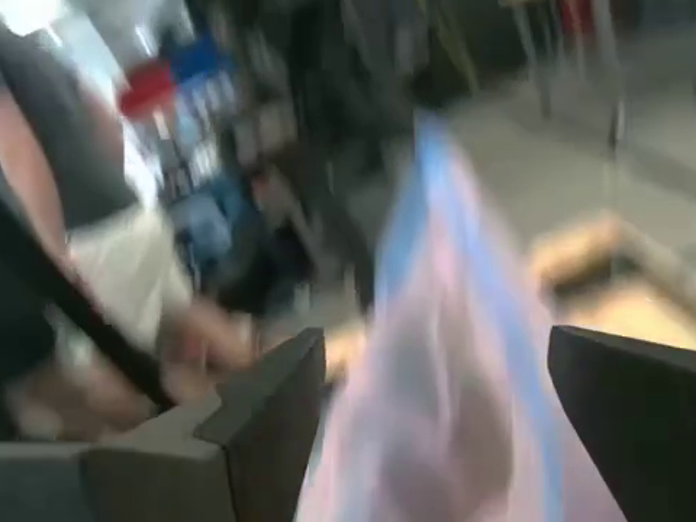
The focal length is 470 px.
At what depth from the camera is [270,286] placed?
2.826m

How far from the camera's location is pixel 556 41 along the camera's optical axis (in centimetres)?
397.0

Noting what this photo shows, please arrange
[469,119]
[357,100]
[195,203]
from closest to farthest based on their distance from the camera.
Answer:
[357,100], [195,203], [469,119]

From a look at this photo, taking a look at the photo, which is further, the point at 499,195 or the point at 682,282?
the point at 499,195

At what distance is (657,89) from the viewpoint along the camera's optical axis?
9.830 ft

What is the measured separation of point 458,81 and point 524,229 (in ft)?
8.646

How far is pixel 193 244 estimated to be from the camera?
2579mm

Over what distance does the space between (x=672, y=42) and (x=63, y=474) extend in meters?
3.492

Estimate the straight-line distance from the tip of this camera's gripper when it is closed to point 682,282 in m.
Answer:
0.655

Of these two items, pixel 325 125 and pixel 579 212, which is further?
pixel 579 212

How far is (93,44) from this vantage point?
13.490 feet

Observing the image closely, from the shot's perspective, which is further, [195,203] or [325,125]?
[195,203]

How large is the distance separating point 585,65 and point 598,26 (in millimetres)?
1605

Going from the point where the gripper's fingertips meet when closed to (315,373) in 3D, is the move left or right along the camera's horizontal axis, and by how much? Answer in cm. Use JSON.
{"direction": "left", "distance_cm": 2.7}

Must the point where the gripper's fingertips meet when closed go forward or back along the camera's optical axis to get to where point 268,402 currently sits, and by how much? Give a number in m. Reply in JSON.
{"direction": "back", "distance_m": 0.032}

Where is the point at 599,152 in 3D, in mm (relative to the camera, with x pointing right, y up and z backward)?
(1489, 640, -2635)

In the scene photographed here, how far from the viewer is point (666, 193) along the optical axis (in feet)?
6.752

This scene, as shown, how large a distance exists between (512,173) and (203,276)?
2.007 metres

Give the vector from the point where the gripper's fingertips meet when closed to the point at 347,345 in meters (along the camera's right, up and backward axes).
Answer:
(-0.020, -0.138, -0.763)

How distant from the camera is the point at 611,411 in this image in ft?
0.243

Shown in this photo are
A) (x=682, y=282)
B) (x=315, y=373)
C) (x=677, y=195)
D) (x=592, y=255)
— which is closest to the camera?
(x=315, y=373)

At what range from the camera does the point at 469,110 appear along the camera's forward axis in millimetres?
4386

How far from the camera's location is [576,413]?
8.6 cm

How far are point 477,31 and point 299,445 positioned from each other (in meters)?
4.824

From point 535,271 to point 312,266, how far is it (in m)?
2.267

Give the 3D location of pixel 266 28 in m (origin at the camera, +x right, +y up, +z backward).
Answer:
(-0.054, 0.155, -0.318)

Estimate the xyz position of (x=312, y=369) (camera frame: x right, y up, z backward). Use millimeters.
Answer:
(-7, -22, -95)
